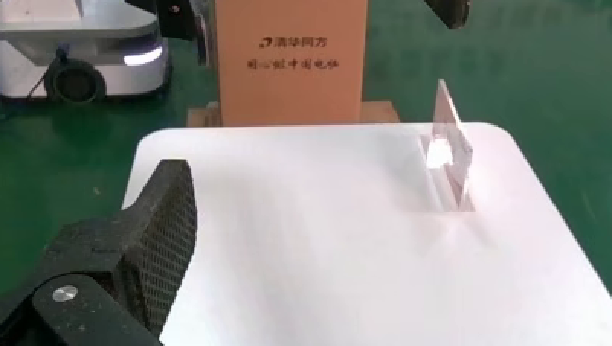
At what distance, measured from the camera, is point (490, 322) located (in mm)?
704

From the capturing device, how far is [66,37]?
252.7 centimetres

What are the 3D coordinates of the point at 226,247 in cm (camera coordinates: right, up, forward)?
(-9.5, -9.1, 83.7)

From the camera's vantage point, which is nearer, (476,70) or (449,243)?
(449,243)

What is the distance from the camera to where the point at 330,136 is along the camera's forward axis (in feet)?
3.386

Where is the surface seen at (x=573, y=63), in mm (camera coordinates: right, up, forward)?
(1248, 513, 2989)

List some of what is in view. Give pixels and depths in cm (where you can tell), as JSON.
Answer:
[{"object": "small clear stand", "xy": [449, 147]}, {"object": "printed brown carton", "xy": [295, 55], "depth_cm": 190.9}]

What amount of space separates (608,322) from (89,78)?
2.266 m

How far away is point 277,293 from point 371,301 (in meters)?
0.108

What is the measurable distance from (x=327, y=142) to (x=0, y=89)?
2.012 meters

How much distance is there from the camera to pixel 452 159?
2.938 ft

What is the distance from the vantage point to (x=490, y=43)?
320.3 centimetres

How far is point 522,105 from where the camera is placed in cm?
271.8

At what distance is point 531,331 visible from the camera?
689mm

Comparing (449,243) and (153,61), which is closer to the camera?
(449,243)

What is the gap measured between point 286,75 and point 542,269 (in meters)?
1.292

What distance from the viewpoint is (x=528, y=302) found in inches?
28.45

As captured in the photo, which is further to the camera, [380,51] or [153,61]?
[380,51]
